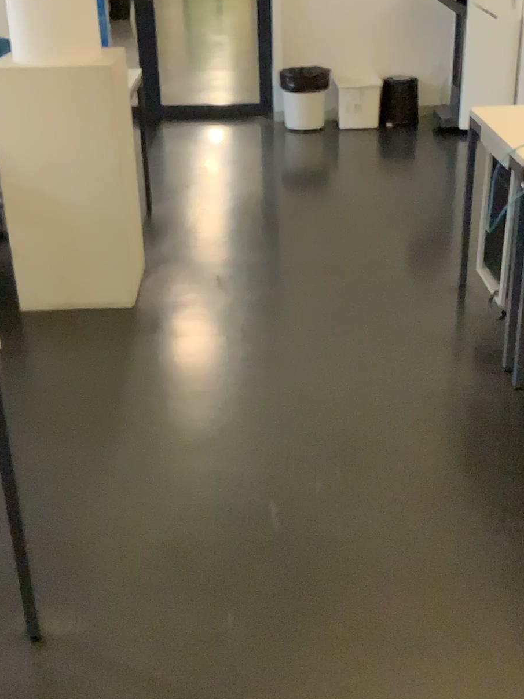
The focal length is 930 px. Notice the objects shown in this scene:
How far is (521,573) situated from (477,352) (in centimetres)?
121

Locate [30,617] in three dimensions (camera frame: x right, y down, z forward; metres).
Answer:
(-0.52, 0.61, 2.12)

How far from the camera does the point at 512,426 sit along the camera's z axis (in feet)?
9.30

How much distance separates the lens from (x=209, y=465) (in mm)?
2684

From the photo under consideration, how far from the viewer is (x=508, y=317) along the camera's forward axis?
3012 mm

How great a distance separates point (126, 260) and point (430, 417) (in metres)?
1.46

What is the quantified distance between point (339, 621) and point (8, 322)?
2081 millimetres

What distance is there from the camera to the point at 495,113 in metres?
3.37

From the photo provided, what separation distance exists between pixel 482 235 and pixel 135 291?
1414 millimetres

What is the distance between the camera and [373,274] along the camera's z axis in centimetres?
403

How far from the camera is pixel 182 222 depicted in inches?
187

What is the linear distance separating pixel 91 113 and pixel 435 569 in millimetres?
2137

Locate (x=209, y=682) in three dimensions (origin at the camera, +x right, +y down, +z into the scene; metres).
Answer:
(-0.11, 0.69, 1.94)

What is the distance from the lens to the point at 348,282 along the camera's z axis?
3945 millimetres

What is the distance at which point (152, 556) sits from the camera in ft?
7.62

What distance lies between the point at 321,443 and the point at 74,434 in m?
0.76

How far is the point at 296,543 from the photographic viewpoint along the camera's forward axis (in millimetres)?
2358

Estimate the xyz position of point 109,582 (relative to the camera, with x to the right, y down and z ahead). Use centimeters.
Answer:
(-36, 55, 223)
